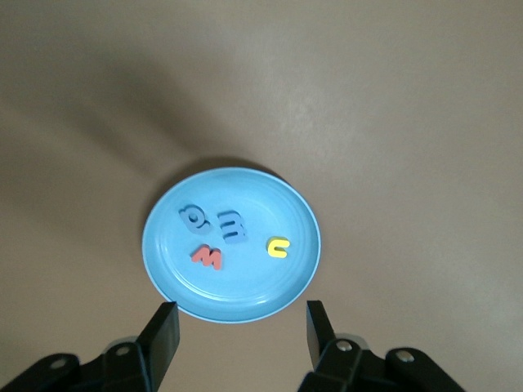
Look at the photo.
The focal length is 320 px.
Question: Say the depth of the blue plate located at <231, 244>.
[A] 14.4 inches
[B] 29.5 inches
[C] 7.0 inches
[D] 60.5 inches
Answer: [A] 14.4 inches

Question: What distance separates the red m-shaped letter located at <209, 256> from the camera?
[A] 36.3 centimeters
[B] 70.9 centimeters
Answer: [A] 36.3 centimeters

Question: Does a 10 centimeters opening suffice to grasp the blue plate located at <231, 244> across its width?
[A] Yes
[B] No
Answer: [B] No

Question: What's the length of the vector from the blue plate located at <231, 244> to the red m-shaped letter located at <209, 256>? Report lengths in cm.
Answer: 2.9 centimeters

